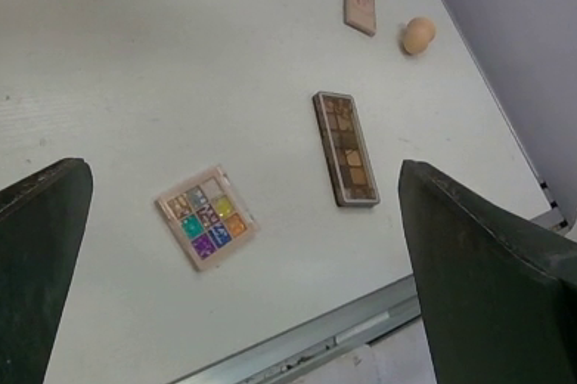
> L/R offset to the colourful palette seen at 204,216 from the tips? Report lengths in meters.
left: 0.047 meters
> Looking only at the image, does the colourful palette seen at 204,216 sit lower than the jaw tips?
yes
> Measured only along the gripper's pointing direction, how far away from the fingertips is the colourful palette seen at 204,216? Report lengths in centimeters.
16.1 centimeters
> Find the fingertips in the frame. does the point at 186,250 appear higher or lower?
lower
